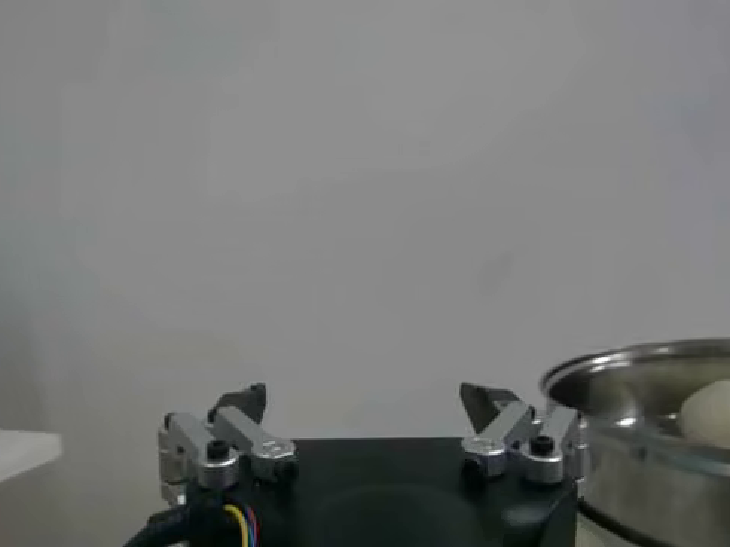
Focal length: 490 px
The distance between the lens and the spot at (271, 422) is 0.723 m.
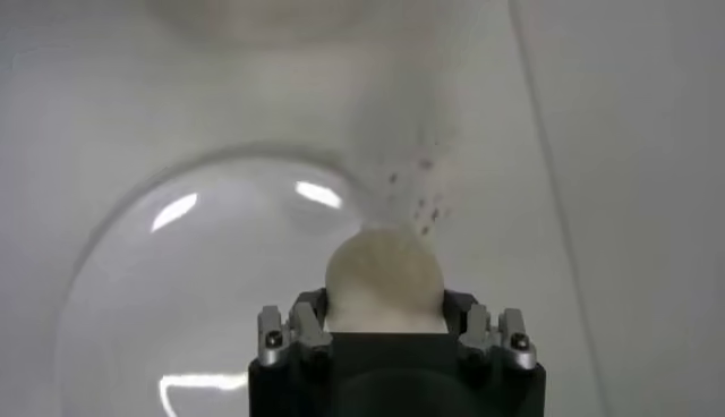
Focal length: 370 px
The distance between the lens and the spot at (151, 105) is 0.328 m.
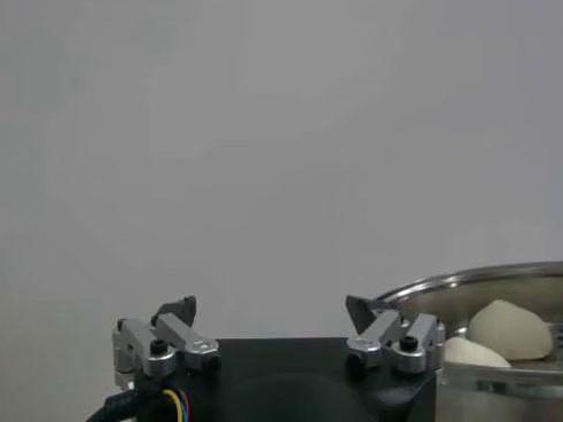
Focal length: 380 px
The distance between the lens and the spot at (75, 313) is 0.653 m.
